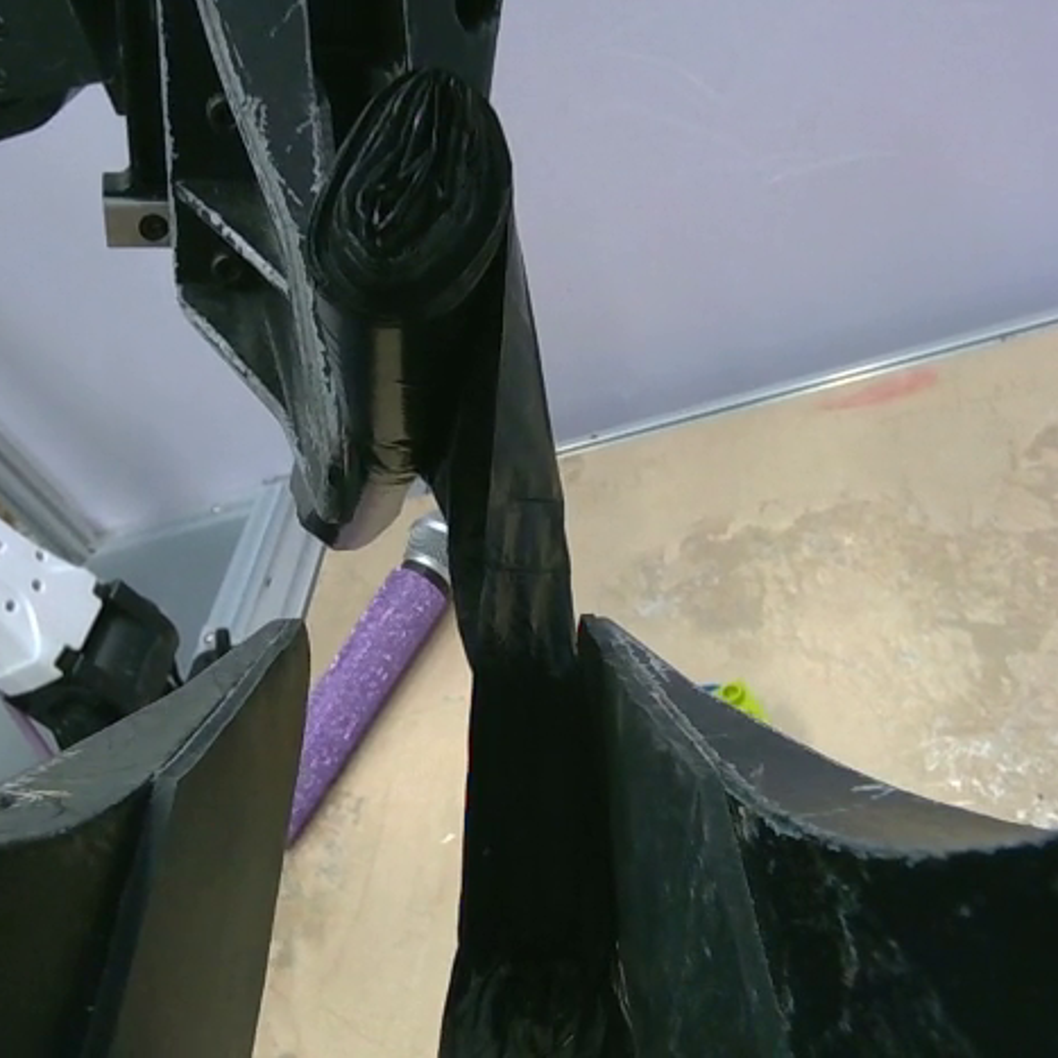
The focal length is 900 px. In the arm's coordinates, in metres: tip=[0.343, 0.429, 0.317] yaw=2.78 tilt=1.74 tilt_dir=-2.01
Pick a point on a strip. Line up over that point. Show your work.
Strip: pixel (519, 651)
Spot straight below the gripper: (437, 635)
Error right in the picture ≈ 0.019 m
Error up in the picture ≈ -0.026 m
Picture right, in the arm's axes = (cos(yaw), sin(yaw)) = (cos(2.78), sin(2.78)) = (-0.935, 0.354)
Picture up, in the arm's axes = (-sin(yaw), cos(yaw)) = (-0.354, -0.935)
Move = error right × picture right + error up × picture up = 0.019 × (-0.935, 0.354) + (-0.026) × (-0.354, -0.935) = (-0.009, 0.031) m
New position = tip + move = (0.343, 0.429) + (-0.009, 0.031) = (0.334, 0.460) m
Distance to move = √((-0.009)² + 0.031²) = 0.032 m
Lined up before moving (within 0.02 m)? 0.032 ≥ 0.02, so no
